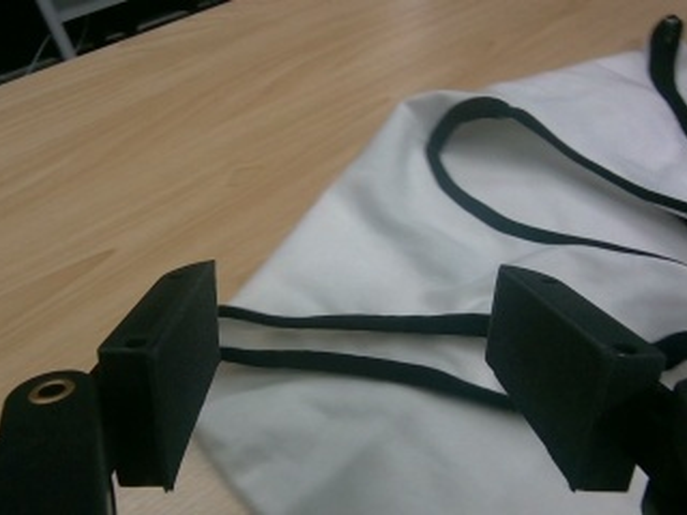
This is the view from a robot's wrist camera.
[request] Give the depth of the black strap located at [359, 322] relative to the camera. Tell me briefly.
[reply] Approximately 17.8 centimeters.
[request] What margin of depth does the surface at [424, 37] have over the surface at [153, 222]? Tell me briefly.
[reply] My estimate is 10.9 centimeters.
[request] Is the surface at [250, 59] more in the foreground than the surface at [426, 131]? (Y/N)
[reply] N
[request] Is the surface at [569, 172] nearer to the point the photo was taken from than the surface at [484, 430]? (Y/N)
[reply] N
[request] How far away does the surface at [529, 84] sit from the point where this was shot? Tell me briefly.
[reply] That's 26.4 centimeters.
